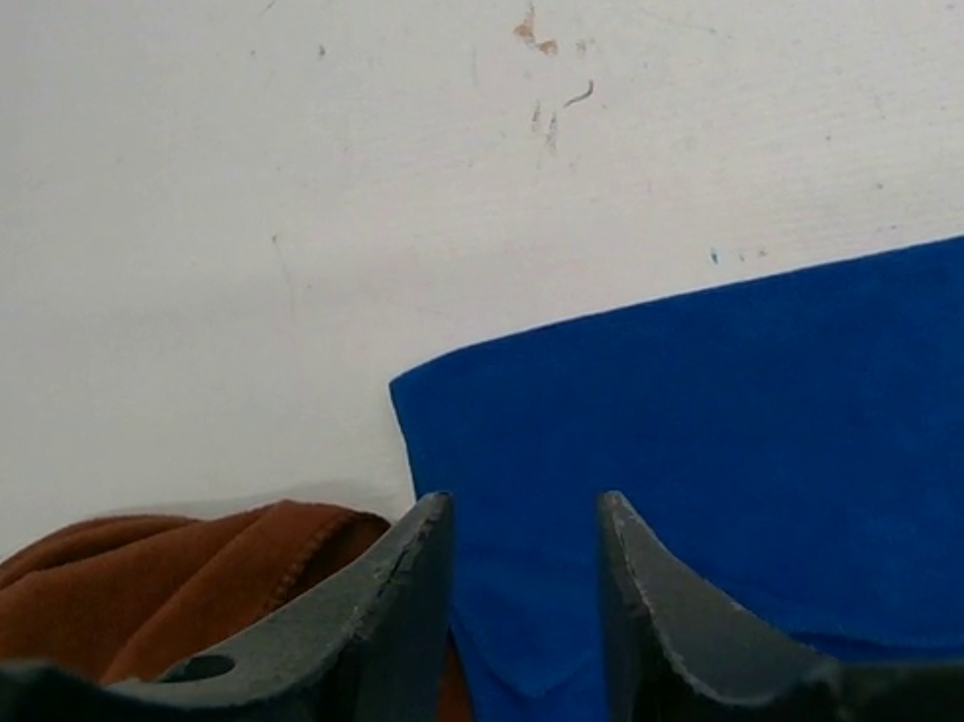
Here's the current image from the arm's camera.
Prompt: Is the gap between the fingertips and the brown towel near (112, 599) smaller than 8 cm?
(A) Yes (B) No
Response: (B) No

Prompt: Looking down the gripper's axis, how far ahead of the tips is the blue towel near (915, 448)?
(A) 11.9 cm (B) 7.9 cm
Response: (B) 7.9 cm

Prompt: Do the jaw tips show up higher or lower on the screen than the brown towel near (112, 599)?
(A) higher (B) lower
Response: (A) higher

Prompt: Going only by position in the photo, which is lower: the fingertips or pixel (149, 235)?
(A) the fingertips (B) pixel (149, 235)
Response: (A) the fingertips

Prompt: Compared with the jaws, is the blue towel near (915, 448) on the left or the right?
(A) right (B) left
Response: (A) right

